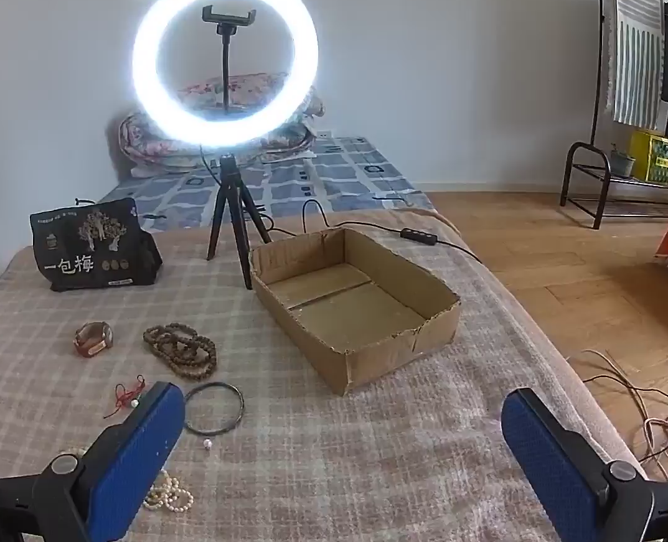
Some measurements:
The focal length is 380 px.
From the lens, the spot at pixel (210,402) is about 37.0 centimeters away.
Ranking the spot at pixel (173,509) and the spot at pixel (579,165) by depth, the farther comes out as the spot at pixel (579,165).
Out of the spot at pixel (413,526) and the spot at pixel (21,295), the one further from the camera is the spot at pixel (21,295).
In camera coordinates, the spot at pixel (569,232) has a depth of 153.0 centimeters.
